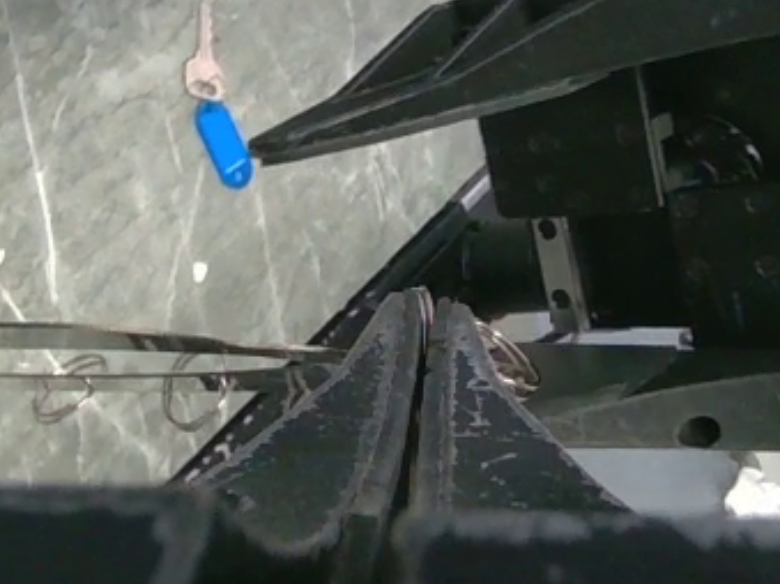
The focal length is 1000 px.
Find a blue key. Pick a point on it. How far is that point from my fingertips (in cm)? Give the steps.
Where the fingertips would meet: at (433, 318), depth ≈ 14.9 cm
Blue key: at (215, 125), depth ≈ 51.5 cm
Ahead = object depth − fingertip depth = 51.5 − 14.9 = 36.6 cm
Right of the fingertips ≈ -12.8 cm
Down from the fingertips ≈ -5.7 cm
Total distance = √(ahead² + right² + down²) = √(36.6² + (-12.8)² + (-5.7)²) = 39.2 cm
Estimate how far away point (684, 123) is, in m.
0.24
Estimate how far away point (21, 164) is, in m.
0.43
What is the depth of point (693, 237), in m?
0.24
